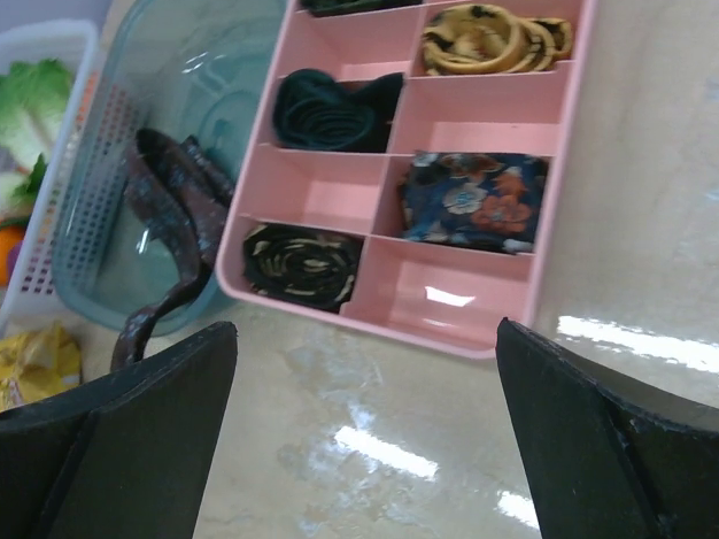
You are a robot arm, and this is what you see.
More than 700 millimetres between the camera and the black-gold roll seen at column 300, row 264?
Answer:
No.
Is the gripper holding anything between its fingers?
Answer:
No, there is nothing between the gripper's fingers.
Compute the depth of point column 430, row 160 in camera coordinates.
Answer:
About 289 millimetres.
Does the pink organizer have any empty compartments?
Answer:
Yes, some of its compartments are empty.
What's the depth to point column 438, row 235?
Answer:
About 279 millimetres.
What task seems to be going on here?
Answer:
Sorting rolled-up ties into a compartment organizer
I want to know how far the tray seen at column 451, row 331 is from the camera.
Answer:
About 340 millimetres.
